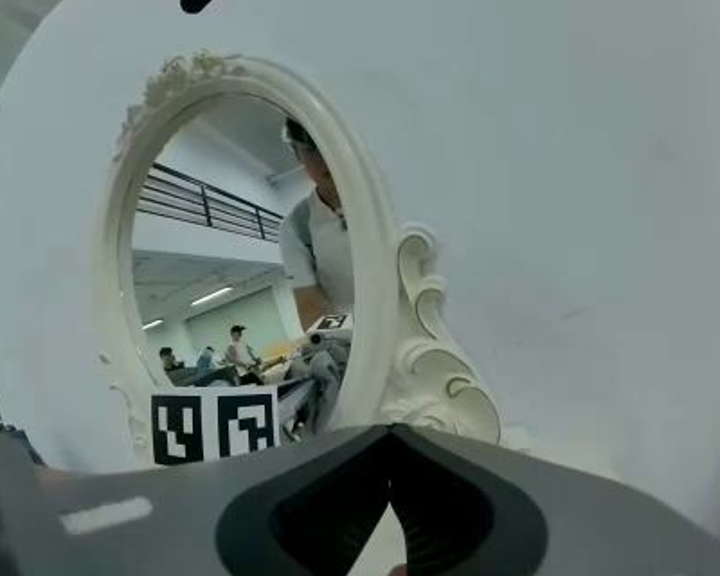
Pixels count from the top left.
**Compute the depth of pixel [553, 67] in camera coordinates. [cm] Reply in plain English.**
It's about 25.3 centimetres away.

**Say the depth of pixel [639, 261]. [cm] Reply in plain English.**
Around 24.1 centimetres.

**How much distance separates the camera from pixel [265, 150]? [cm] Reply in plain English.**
The depth is 516.4 centimetres.

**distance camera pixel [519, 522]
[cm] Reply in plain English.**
The depth is 4.2 centimetres.

